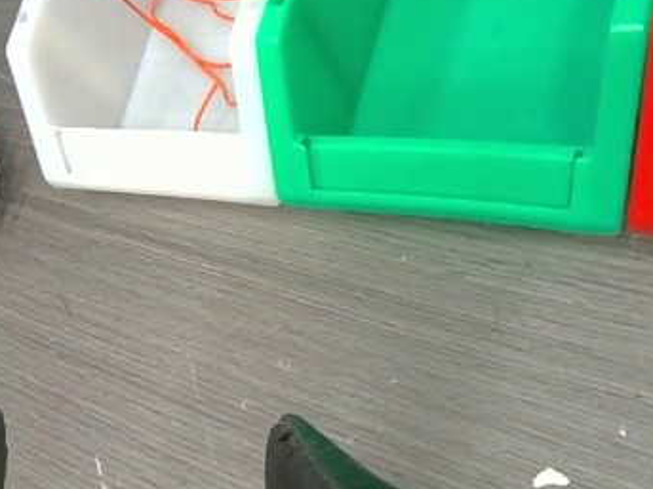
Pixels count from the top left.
what's the gap in depth from the point at column 551, row 408 to the point at column 111, row 242
(in inches) Around 3.5 in
what's the gap in depth from the point at column 621, row 332 to the point at column 4, row 400
(in inches) Around 2.9 in
Tell me the distance from the camera to the point at column 237, row 158. (in inches) Around 13.0 in
How far is the point at column 450, row 113 located from the point at column 551, row 408 (inches)? Around 4.8 in
Kindly provide the distance between the point at column 621, row 332 and the point at column 237, row 158. (in inches) Around 5.9 in
